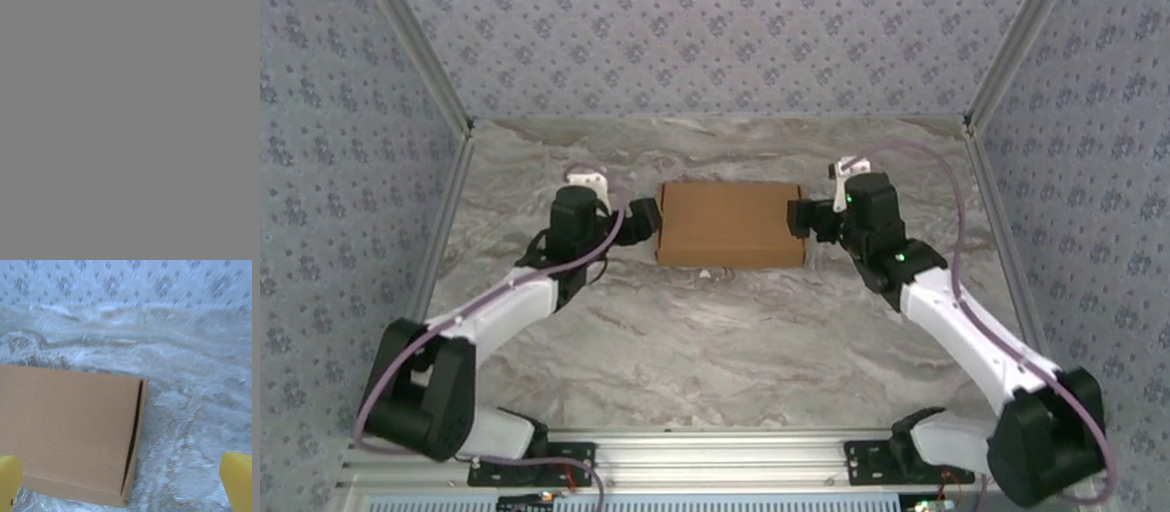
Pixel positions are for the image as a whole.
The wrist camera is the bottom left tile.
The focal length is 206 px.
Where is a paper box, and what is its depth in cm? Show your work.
Location: (50, 428)
Edges: (35, 491), (53, 370)
Apparent span = √((53 − 35)² + (491 − 370)²) = 122 px
True span ≈ 17.2 cm
Depth = focal length × true span / apparent span = 206 × 17.2 / 122 = 29.0 cm
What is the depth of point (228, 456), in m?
0.088
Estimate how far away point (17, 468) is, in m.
0.092
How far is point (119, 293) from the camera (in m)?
0.477
